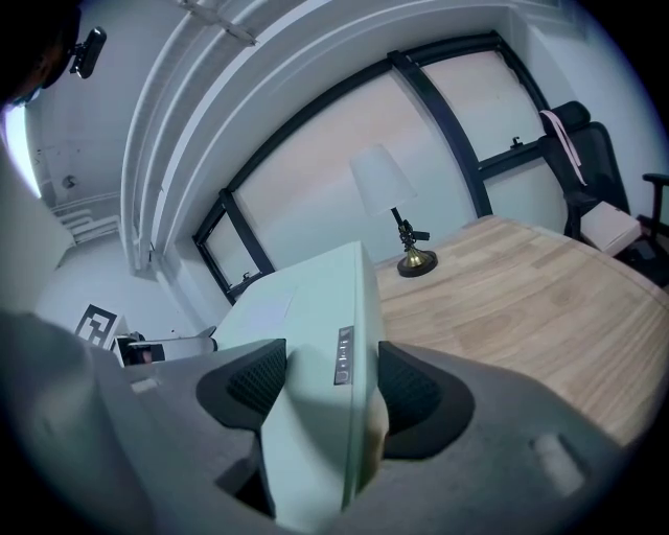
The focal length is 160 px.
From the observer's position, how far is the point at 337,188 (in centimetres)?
95.8

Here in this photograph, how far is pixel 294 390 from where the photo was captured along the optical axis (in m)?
0.082

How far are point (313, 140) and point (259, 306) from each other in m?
1.131

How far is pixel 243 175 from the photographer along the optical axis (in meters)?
1.087

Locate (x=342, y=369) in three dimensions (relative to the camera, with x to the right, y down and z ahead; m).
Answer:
(0.005, 0.059, 0.081)

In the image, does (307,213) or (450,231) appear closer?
(450,231)

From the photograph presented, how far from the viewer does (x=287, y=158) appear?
3.191 feet

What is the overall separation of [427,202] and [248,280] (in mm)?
1680

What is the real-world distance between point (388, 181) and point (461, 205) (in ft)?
2.515

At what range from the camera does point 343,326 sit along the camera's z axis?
102mm

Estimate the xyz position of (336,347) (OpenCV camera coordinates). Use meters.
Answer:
(0.002, 0.052, 0.095)

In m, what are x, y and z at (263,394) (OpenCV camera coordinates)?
(-0.036, 0.067, 0.065)

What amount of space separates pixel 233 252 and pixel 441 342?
5.822 ft

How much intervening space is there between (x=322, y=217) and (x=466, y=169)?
935 millimetres

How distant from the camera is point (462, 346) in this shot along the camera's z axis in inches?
7.19

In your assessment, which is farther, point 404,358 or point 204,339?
point 204,339

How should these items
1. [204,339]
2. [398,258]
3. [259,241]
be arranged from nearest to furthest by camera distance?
[204,339] → [398,258] → [259,241]

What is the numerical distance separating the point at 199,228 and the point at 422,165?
219.8 centimetres

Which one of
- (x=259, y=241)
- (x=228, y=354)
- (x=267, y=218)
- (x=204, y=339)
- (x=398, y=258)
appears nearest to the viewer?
(x=228, y=354)

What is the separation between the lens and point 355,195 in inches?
36.99

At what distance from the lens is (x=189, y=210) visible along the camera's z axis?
1092mm

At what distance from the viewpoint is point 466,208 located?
75.0 cm

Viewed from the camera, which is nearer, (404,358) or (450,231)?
(404,358)
